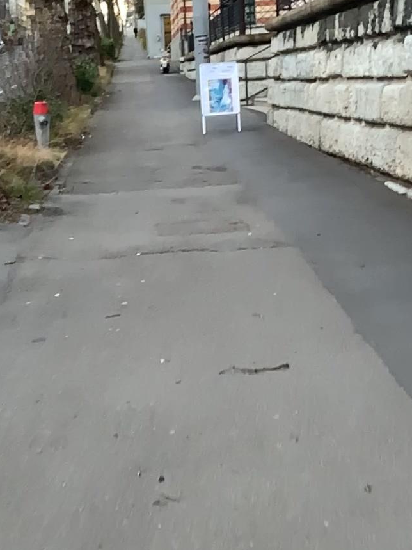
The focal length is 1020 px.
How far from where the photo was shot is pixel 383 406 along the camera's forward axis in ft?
13.8

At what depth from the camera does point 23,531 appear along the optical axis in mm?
3270

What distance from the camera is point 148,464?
12.3 ft

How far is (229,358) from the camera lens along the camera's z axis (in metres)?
4.87

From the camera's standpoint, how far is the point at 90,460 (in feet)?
12.5

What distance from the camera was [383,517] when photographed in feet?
10.7

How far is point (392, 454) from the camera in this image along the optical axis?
3.75 m
